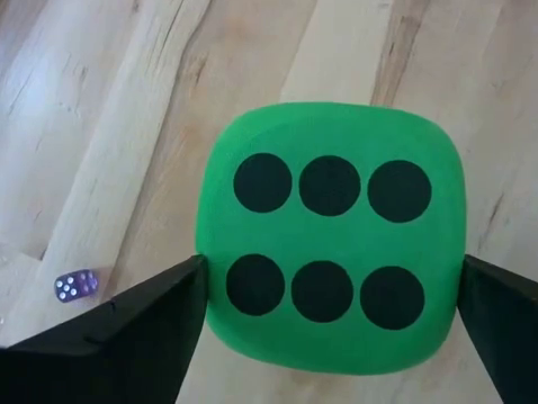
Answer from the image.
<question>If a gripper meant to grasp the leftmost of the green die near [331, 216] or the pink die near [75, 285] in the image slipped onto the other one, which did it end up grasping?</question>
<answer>the green die</answer>
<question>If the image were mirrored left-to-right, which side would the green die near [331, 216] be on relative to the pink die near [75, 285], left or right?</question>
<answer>left</answer>
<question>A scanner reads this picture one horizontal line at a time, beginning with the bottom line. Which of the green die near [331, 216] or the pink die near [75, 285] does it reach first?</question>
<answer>the pink die</answer>
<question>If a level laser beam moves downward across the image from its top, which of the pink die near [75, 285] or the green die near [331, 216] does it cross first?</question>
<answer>the green die</answer>
